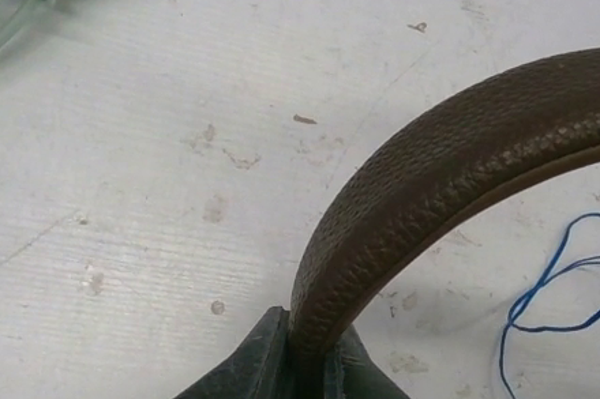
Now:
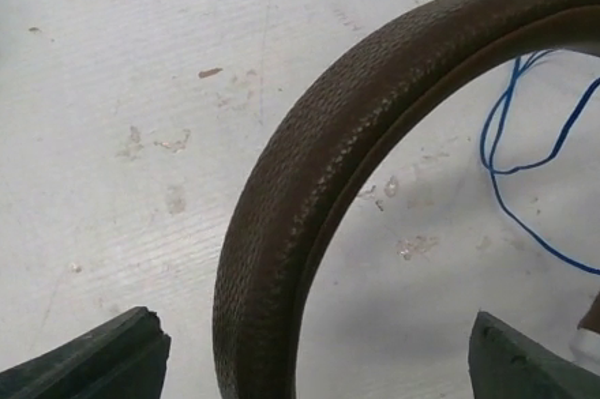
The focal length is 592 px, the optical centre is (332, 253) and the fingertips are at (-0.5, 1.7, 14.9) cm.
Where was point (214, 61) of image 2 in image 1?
[313, 113]
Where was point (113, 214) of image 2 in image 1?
[149, 190]
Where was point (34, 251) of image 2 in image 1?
[50, 182]
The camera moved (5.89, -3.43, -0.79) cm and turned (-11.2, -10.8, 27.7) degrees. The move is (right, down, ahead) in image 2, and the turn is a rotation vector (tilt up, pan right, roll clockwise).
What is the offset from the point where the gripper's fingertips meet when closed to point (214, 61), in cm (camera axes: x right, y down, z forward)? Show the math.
Match in image 1: (313, 113)
Lens distortion: small
With the camera's turn undone = (313, 113) rotated by (11.2, 10.8, -27.7) degrees = (327, -13)
Shift in x = 327 - 214 = 113 px
Pixels from centre = 327 - 332 = -5 px
Depth = (focal length * move right - pixels from centre * move ahead) / shift = (592 * 5.89 - (-5) * (-0.79)) / 113 = (3486.88 - 3.95) / 113 = 3482.93 / 113 = 30.8 cm
Right of the camera = (x - centre x) * depth / focal length = (214 - 332) * 30.8 / 592 = -6.1 cm
Down from the camera = (y - centre y) * depth / focal length = (61 - 253) * 30.8 / 592 = -10.0 cm
From the fingertips = (right, down, depth) - fingertips = (-6.1, -10.0, 30.8) - (-0.5, 1.7, 14.9) = (-5.6, -11.7, 15.9) cm
Would the fingertips close on that exact spot? no
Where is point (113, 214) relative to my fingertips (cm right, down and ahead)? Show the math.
Match in image 1: (149, 190)
Lens distortion: small
With the camera's turn undone = (149, 190) rotated by (11.2, 10.8, -27.7) degrees = (224, 145)
Shift in x = 224 - 113 = 111 px
Pixels from centre = 224 - 332 = -108 px
Depth = (focal length * move right - pixels from centre * move ahead) / shift = (592 * 5.89 - (-108) * (-0.79)) / 111 = (3486.88 - 85.32) / 111 = 3401.56 / 111 = 30.6 cm
Right of the camera = (x - centre x) * depth / focal length = (113 - 332) * 30.6 / 592 = -11.3 cm
Down from the camera = (y - centre y) * depth / focal length = (214 - 253) * 30.6 / 592 = -2.0 cm
From the fingertips = (right, down, depth) - fingertips = (-11.3, -2.0, 30.6) - (-0.5, 1.7, 14.9) = (-10.8, -3.7, 15.7) cm
Would the fingertips close on that exact spot? no
